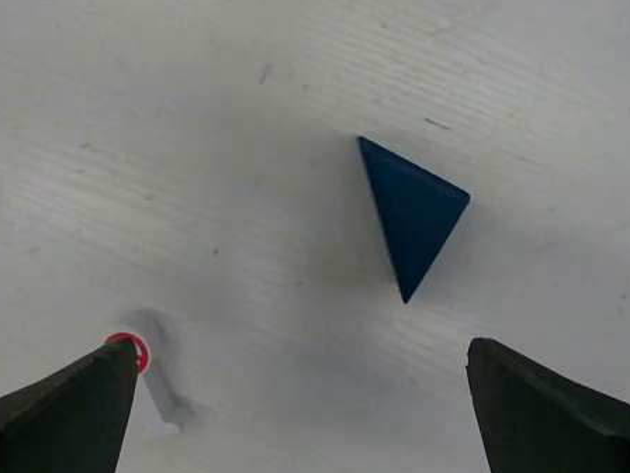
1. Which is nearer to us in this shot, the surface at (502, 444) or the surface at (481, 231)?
surface at (502, 444)
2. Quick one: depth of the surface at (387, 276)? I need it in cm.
20.5
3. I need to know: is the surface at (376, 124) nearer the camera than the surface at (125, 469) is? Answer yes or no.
yes
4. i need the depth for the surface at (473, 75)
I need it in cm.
19.1
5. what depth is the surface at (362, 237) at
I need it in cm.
20.3
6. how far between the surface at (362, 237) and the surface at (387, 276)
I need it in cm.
1.7
